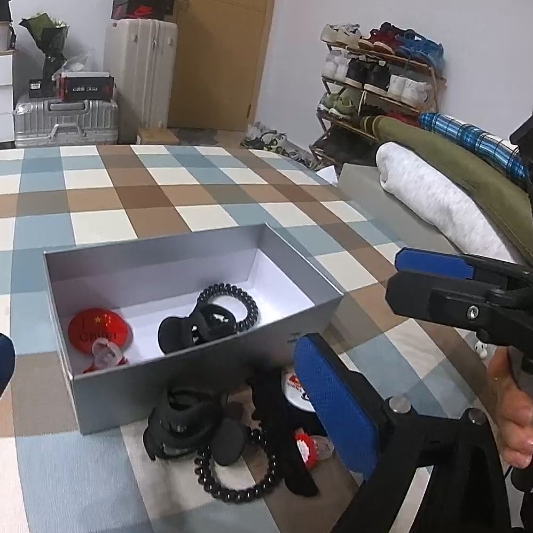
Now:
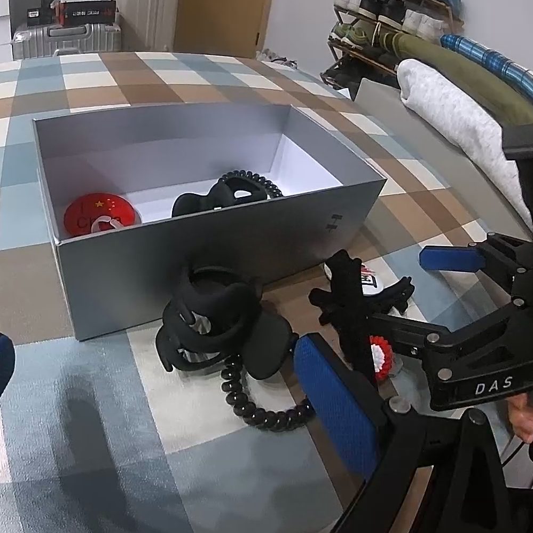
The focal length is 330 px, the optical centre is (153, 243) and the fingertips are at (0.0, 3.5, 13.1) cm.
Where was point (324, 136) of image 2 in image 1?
[293, 255]
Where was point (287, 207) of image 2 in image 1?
[250, 338]
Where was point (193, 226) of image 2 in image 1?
[172, 361]
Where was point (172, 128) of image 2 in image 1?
[160, 254]
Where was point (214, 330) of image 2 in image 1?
[187, 432]
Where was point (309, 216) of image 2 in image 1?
[271, 339]
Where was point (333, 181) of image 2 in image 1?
[300, 294]
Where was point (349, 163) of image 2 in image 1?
[313, 281]
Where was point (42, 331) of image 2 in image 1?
[53, 425]
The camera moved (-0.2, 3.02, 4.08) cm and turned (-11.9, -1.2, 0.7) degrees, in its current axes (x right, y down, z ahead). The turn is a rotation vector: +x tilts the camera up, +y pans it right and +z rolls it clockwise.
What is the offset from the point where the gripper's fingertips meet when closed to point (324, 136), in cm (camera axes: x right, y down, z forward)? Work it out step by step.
Match in image 1: (293, 255)
Lens distortion: too large to triangulate
Estimated depth ~ 19.4 cm
Right of the camera ~ 11.6 cm
Down from the camera ~ -7.3 cm
From the fingertips = (right, down, depth) - fingertips = (11.6, -7.3, 19.4) - (0.0, 3.5, 13.1) = (11.6, -10.8, 6.3) cm
Between the fingers? no
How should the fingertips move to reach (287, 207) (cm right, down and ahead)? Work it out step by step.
Match in image 1: (250, 338)
Lens distortion: too large to triangulate
Estimated depth ~ 13.0 cm
Right of the camera ~ 5.6 cm
Down from the camera ~ -1.5 cm
From the fingertips = (right, down, depth) - fingertips = (5.6, -1.5, 13.0) - (0.0, 3.5, 13.1) = (5.6, -5.0, -0.1) cm
Between the fingers? no
